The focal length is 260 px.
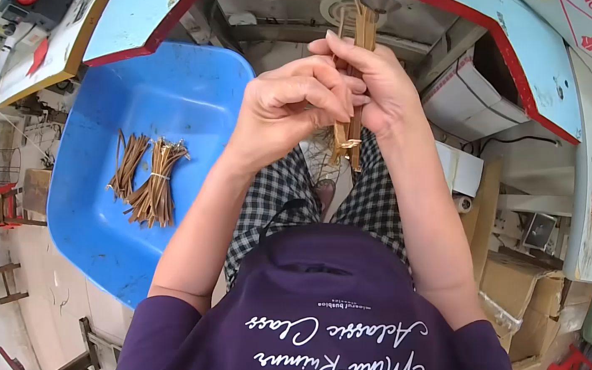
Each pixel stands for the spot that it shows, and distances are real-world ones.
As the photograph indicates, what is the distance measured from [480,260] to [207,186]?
0.781 m

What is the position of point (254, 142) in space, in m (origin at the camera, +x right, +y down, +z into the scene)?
(-0.033, -0.034, 0.199)

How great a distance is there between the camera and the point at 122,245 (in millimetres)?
557

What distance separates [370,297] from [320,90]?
7.97 inches

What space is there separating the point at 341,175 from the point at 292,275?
75.5cm

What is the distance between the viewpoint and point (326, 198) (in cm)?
95.1

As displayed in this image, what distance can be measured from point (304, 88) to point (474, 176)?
2.611 ft

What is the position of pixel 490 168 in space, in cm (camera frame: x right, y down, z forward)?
(65.1, -7.9, 68.1)

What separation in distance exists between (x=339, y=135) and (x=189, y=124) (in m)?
0.529

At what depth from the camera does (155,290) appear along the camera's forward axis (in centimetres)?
26.8

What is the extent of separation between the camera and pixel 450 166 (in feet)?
2.323

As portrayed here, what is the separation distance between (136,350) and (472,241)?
925mm

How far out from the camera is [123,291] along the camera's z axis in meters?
0.466

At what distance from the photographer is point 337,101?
184 millimetres

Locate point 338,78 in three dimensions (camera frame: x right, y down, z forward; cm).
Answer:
(3.3, -8.4, 18.7)

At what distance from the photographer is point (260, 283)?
0.921 feet

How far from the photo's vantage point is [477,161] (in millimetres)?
712

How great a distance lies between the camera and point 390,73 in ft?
0.641
